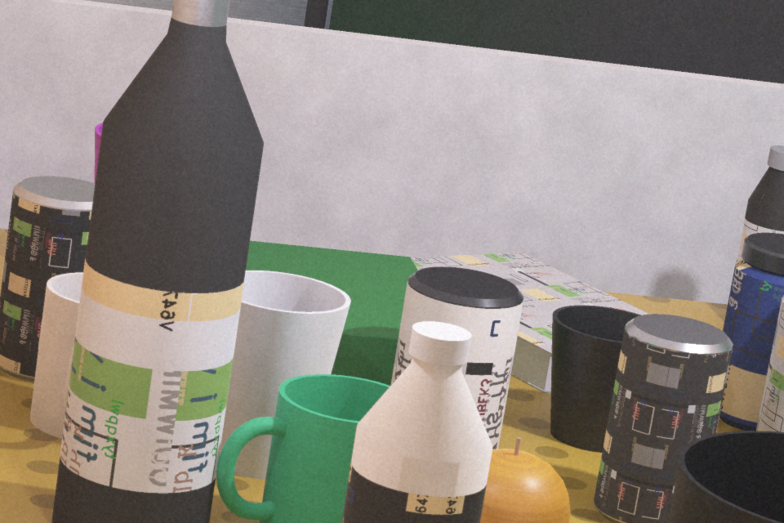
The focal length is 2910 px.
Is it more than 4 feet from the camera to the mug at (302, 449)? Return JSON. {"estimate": true}
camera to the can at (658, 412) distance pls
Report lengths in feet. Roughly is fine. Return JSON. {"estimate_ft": 6}
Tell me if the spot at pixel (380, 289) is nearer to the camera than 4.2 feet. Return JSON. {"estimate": false}
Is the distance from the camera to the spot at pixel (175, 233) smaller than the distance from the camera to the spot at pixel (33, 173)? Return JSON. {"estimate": true}
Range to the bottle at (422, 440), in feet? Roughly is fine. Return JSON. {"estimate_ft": 5}
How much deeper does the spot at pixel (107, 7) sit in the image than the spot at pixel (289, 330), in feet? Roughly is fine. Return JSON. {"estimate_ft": 2}
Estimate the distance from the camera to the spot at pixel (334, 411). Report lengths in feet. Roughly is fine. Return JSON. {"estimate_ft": 6}
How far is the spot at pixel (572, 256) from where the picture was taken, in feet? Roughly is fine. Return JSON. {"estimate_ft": 8}
